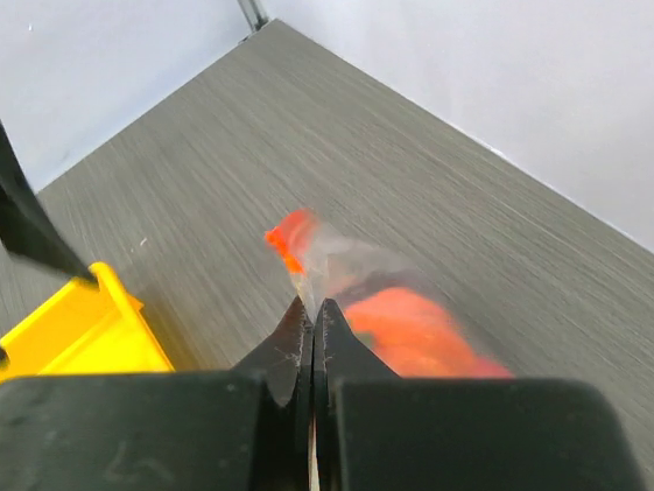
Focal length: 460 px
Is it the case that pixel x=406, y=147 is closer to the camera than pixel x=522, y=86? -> no
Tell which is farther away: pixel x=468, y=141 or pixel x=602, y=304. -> I'd go with pixel x=468, y=141.
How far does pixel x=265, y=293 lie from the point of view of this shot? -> Depth: 481 mm.
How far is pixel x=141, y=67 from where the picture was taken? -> Around 754 mm.
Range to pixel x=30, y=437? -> Somewhere near 32 mm.
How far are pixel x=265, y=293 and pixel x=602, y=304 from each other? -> Close to 311 mm.
